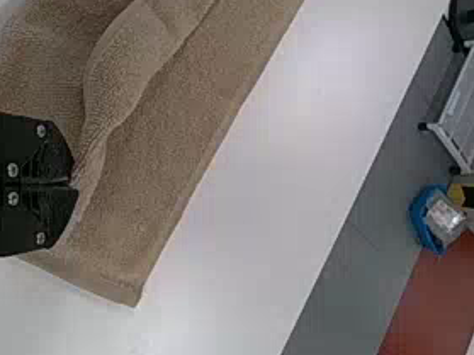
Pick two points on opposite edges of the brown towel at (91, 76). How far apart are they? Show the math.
Physical span ≈ 17.9 cm
Opposite edges: (5, 28), (216, 145)
Span in pixels = √((216 − 5)² + (145 − 28)²) = 241 px
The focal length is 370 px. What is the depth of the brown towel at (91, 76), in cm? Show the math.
Distance from the camera = focal length × physical span ÷ span in pixels = 370 × 17.9 ÷ 241 = 27.5 cm
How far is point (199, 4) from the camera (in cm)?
30.5
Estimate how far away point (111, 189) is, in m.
0.288
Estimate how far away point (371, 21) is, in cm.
41.6
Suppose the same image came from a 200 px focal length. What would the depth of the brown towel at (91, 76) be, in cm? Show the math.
Distance from the camera = focal length × physical span ÷ span in pixels = 200 × 17.9 ÷ 241 = 14.9 cm
